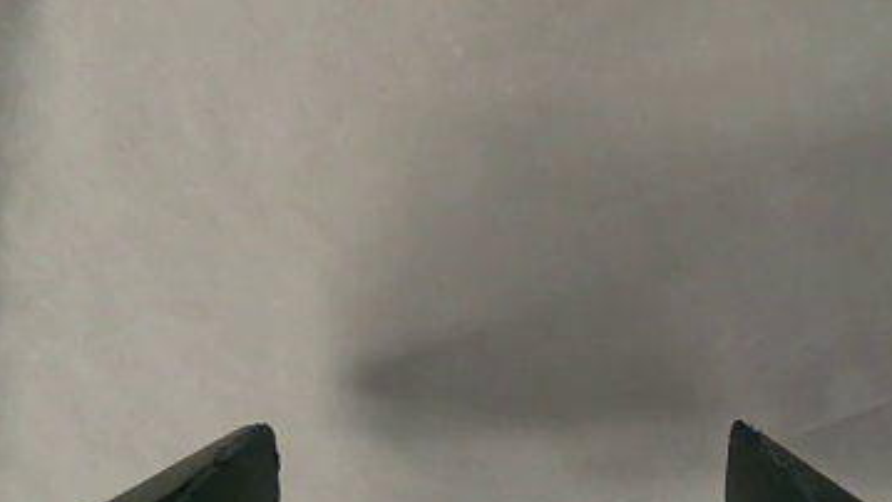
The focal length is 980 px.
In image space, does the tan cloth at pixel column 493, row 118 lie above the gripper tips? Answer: Yes.
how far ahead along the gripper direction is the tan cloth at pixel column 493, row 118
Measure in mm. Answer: 40 mm.
